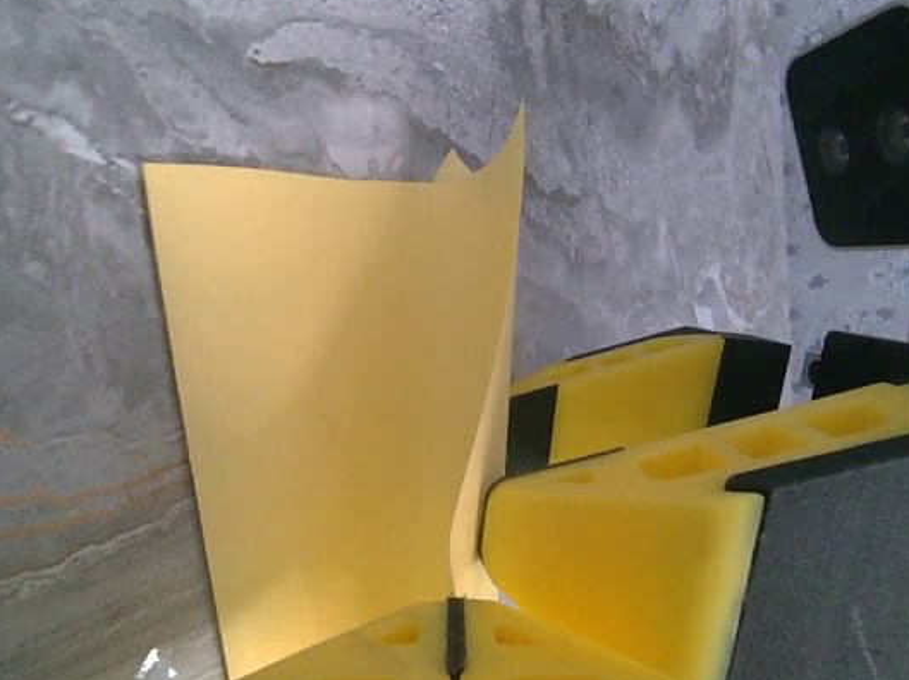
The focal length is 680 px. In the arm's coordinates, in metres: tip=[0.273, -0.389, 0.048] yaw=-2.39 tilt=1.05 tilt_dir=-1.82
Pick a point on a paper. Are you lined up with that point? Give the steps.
Paper: pixel (339, 309)
Spot straight below the gripper: (292, 604)
Offset right in the picture ≈ 0.010 m
Offset up in the picture ≈ 0.050 m
Picture right, in the arm's axes = (cos(yaw), sin(yaw)) = (cos(-2.39), sin(-2.39)) = (-0.731, -0.683)
Picture up, in the arm's axes = (-sin(yaw), cos(yaw)) = (0.683, -0.731)
Move = offset right · picture right + offset up · picture up = 0.010 · (-0.731, -0.683) + 0.050 · (0.683, -0.731) = (0.027, -0.043) m
Goal = tip + move = (0.273, -0.389) + (0.027, -0.043) = (0.300, -0.432) m
Length of the move = √(0.027² + (-0.043)²) = 0.051 m
Lined up (within 0.02 m)? 0.051 ≥ 0.02, so no
